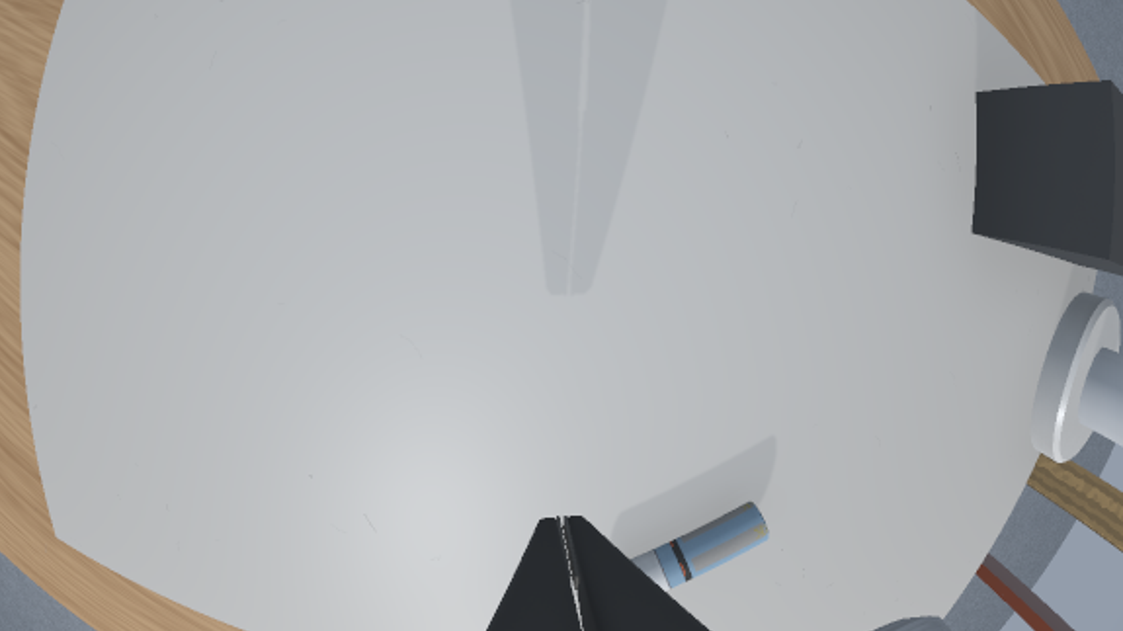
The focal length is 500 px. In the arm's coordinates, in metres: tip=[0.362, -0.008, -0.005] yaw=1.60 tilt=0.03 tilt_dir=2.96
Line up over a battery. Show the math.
Battery: pixel (704, 547)
Going straight down, the gripper lands at: (548, 464)
Offset right in the picture ≈ 0.046 m
Offset up in the picture ≈ -0.028 m
Picture right, in the arm's axes = (cos(yaw), sin(yaw)) = (cos(1.60), sin(1.60)) = (-0.029, 1.000)
Picture up, in the arm's axes = (-sin(yaw), cos(yaw)) = (-1.000, -0.029)
Move = offset right * picture right + offset up * picture up = 0.046 * (-0.029, 1.000) + (-0.028) * (-1.000, -0.029) = (0.027, 0.047) m
Target = tip + move = (0.362, -0.008) + (0.027, 0.047) = (0.389, 0.039) m
Distance to move = sqrt(0.027^2 + 0.047^2) = 0.054 m
Lined up already (within 0.02 m)? 0.054 >= 0.02, so no
